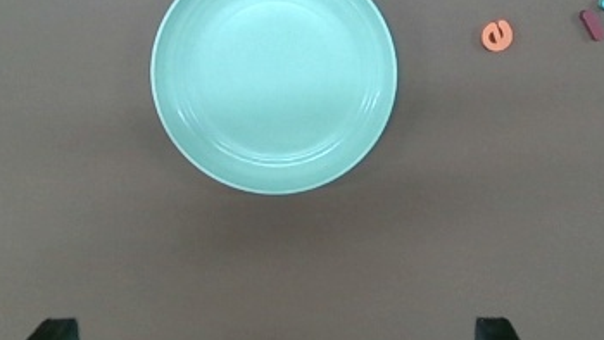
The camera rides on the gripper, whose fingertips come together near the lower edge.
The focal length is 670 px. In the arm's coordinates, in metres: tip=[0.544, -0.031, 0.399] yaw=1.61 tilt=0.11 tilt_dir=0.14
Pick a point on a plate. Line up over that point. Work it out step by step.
Plate: at (275, 54)
Going straight down, the gripper lands at: (303, 60)
Gap right in the image ≈ -0.024 m
Gap up in the image ≈ 0.005 m
Image right, in the arm's axes = (cos(yaw), sin(yaw)) = (cos(1.61), sin(1.61)) = (-0.039, 0.999)
Image up, in the arm's axes = (-sin(yaw), cos(yaw)) = (-0.999, -0.039)
Move = gap right × image right + gap up × image up = -0.024 × (-0.039, 0.999) + 0.005 × (-0.999, -0.039) = (-0.004, -0.024) m
New position = tip + move = (0.544, -0.031) + (-0.004, -0.024) = (0.540, -0.055) m
Distance to move = √((-0.004)² + (-0.024)²) = 0.024 m
Lined up to begin with (within 0.02 m)? 0.024 ≥ 0.02, so no
